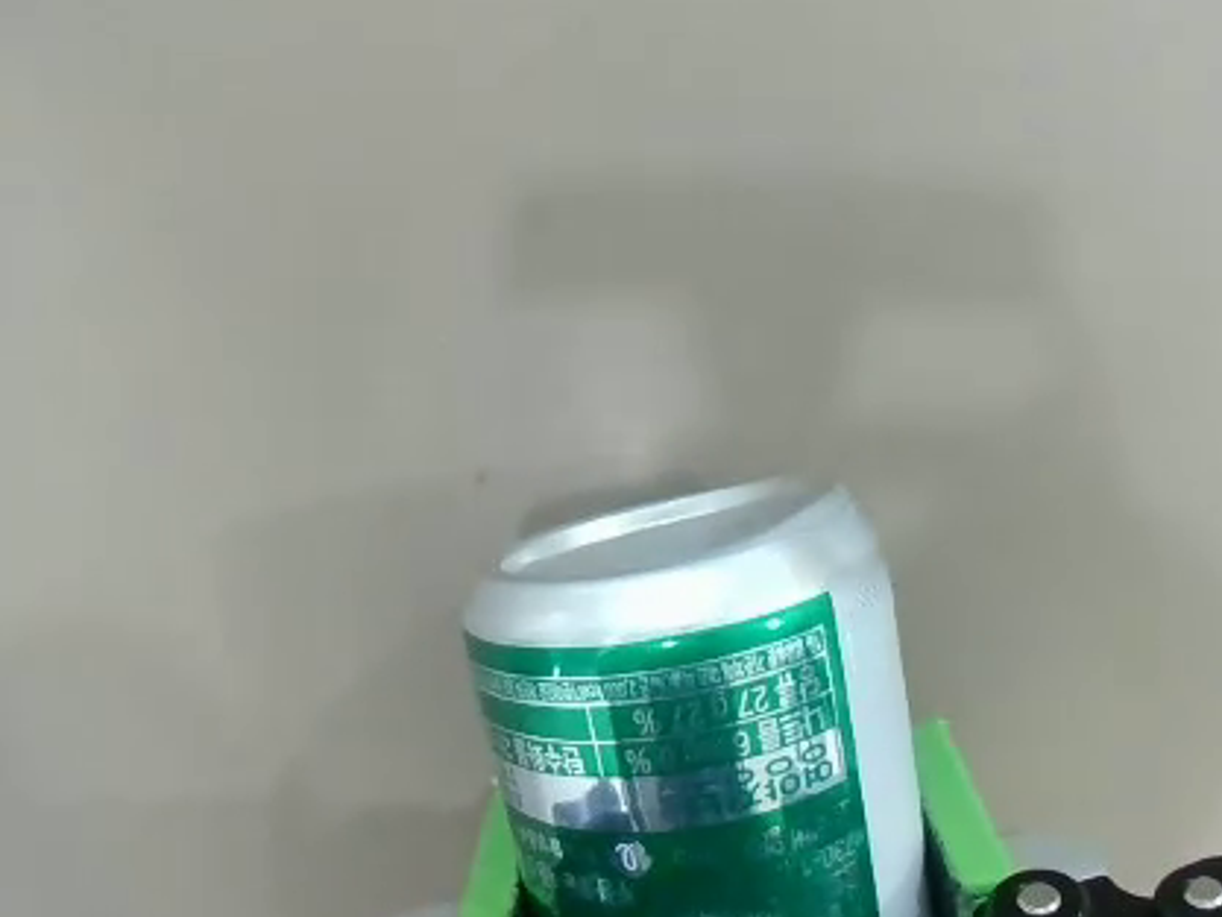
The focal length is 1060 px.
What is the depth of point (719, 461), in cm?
14.9
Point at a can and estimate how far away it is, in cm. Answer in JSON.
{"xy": [681, 657], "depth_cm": 10.4}
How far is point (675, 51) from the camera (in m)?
0.14
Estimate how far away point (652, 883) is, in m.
0.11
